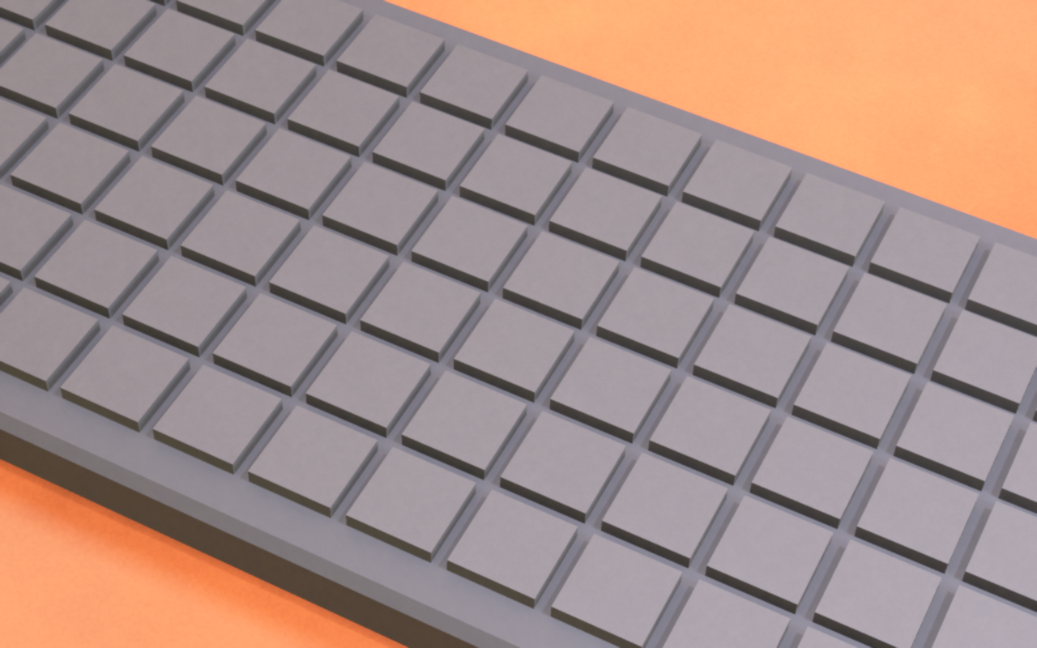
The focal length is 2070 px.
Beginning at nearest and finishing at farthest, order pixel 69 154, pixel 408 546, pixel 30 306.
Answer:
1. pixel 408 546
2. pixel 30 306
3. pixel 69 154

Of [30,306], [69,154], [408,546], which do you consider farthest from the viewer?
[69,154]

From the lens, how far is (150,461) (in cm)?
35.2

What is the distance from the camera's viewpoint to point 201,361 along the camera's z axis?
366 millimetres

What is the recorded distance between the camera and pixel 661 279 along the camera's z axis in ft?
1.240

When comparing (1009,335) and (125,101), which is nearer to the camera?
(1009,335)

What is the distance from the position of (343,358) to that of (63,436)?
0.050 metres

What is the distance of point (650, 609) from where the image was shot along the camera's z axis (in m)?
0.332

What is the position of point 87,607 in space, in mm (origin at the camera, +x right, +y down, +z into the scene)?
(-73, 48, 349)

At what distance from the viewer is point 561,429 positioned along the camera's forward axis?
35.5cm

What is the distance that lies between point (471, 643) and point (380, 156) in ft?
0.352

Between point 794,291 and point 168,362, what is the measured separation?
0.373ft

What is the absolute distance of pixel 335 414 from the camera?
0.359 m

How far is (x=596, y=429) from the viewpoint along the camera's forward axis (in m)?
0.359

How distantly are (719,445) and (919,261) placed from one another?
59mm

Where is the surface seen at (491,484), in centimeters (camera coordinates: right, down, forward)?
(-0.5, 2.7, 35.1)

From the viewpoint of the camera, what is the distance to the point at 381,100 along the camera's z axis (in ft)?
1.334

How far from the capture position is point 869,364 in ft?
1.203

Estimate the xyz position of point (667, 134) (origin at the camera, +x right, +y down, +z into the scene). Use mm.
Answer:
(29, -37, 403)

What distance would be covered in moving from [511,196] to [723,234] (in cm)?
4.1

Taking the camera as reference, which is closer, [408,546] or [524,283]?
[408,546]

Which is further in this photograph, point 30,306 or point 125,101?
point 125,101

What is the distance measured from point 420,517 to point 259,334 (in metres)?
0.049
